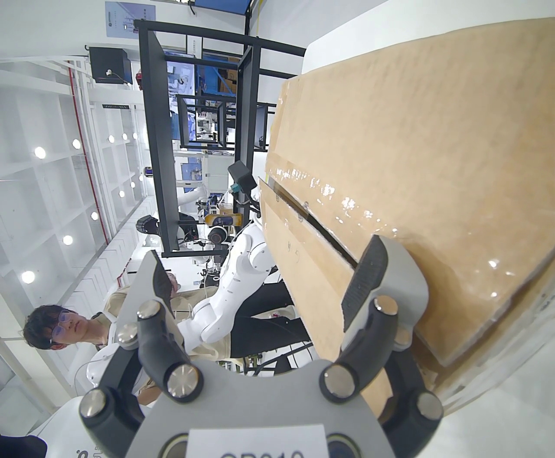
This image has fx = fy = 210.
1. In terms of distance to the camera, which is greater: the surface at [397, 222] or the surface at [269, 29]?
That would be the surface at [269, 29].
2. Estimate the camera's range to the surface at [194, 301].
Approximately 0.987 meters.
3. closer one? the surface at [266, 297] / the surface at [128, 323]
Pretty sure it's the surface at [128, 323].
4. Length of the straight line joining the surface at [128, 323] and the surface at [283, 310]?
About 1.105 meters apart.
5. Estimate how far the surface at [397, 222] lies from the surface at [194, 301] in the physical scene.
Straight line: 1.046 meters.
